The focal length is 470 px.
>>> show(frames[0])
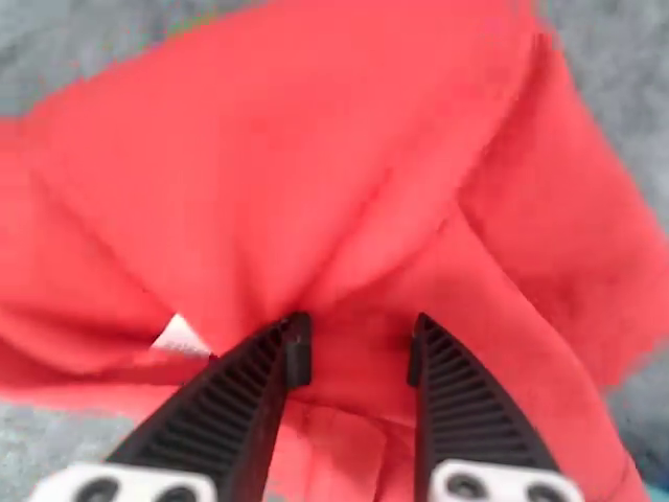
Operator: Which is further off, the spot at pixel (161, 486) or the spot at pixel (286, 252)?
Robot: spot at pixel (286, 252)
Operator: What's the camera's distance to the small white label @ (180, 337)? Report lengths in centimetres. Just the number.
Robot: 12.7
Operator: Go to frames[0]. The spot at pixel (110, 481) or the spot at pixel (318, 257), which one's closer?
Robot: spot at pixel (110, 481)
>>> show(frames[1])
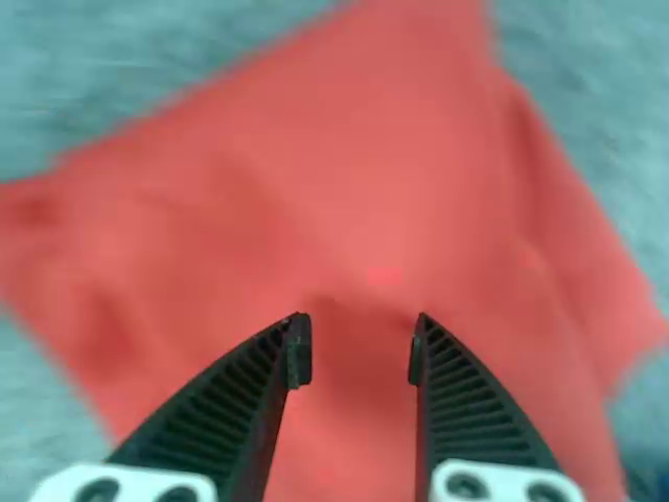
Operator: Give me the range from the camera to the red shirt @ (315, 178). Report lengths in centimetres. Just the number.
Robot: 15.8
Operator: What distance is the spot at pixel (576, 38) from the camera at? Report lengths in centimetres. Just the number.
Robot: 17.1
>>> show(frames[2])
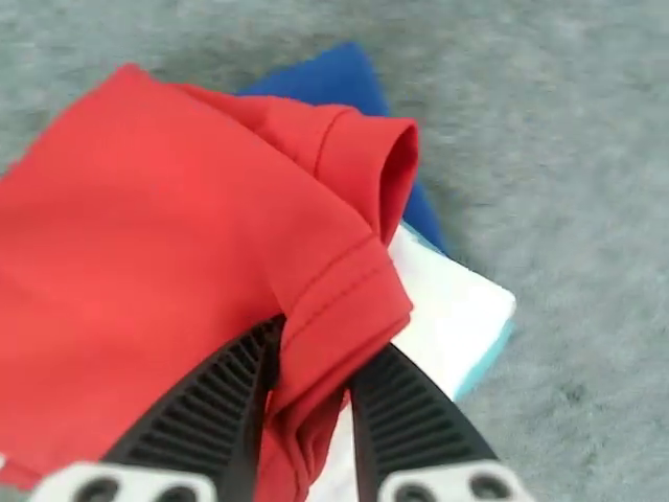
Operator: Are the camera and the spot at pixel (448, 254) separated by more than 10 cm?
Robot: Yes
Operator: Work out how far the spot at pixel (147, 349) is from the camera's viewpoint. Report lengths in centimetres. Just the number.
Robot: 12.5
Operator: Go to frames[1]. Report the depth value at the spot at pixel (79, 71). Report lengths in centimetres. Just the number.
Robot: 14.3
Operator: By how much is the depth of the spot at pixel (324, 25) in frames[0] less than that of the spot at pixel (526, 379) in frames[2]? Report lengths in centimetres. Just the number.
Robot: 15.5
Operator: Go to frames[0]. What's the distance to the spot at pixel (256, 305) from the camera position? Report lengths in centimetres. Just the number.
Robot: 12.6
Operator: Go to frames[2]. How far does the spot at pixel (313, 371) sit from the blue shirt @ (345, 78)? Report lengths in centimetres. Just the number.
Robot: 17.5
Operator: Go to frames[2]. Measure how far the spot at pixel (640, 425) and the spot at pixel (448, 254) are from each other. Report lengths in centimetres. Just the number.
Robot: 15.7
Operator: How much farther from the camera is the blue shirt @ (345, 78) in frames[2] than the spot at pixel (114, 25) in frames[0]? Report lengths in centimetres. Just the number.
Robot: 11.7
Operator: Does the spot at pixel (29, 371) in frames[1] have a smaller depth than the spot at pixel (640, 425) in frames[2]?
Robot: Yes
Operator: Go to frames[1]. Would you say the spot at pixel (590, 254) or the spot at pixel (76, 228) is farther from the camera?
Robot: spot at pixel (590, 254)
